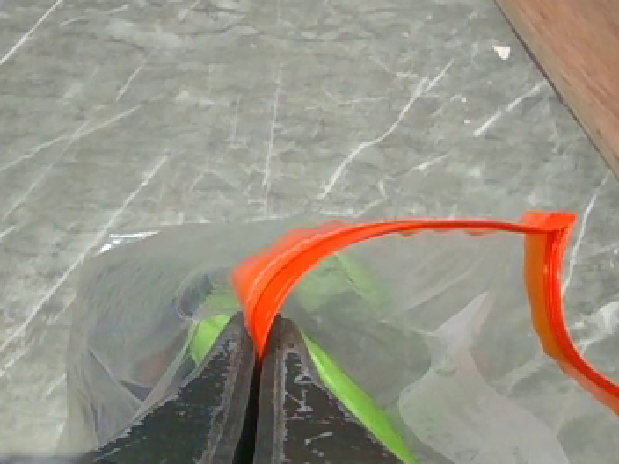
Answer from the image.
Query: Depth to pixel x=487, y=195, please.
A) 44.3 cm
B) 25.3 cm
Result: A
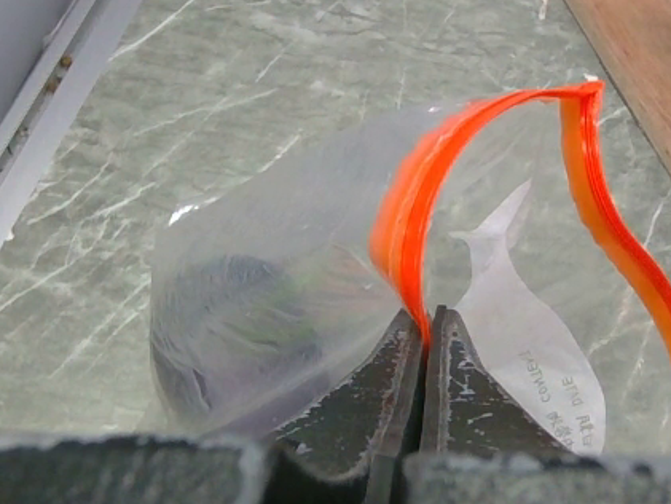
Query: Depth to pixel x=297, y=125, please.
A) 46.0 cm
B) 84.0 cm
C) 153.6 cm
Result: A
